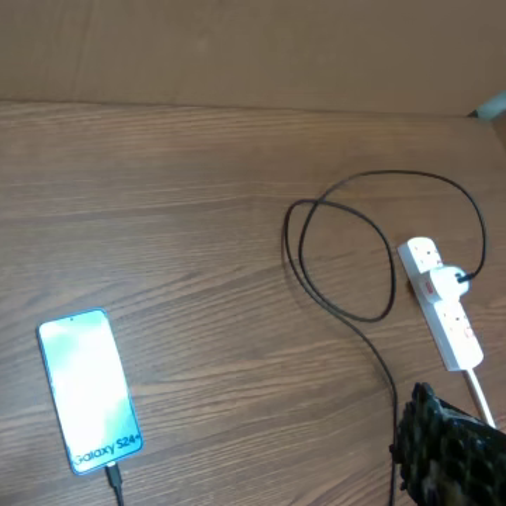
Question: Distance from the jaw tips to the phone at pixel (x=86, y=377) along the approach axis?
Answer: 30.5 cm along the approach axis.

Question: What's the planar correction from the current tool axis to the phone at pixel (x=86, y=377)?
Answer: Shift 11.3 cm left and 25.8 cm down.

